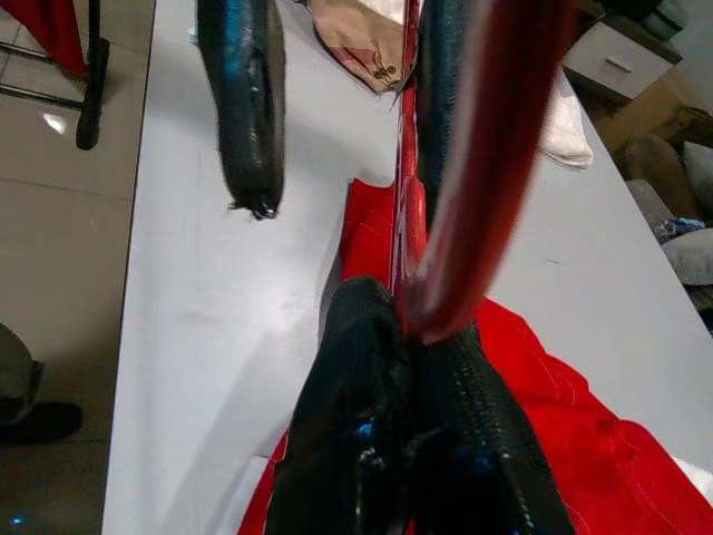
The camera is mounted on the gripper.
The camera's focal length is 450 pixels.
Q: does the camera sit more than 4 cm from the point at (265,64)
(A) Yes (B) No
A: A
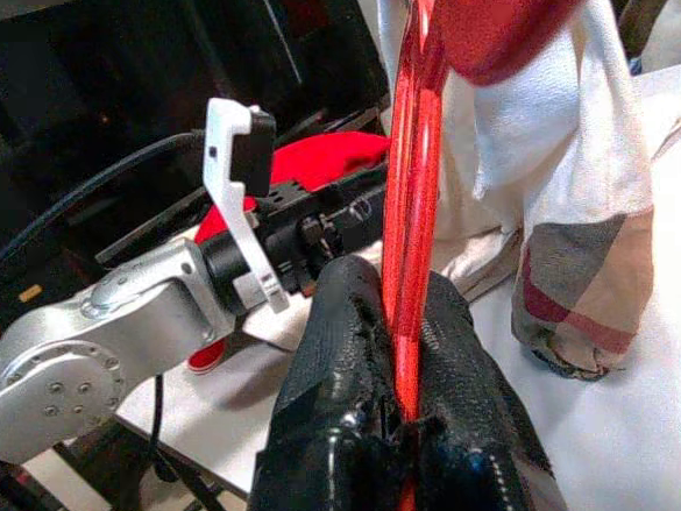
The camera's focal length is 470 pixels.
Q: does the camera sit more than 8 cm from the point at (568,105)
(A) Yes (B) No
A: A
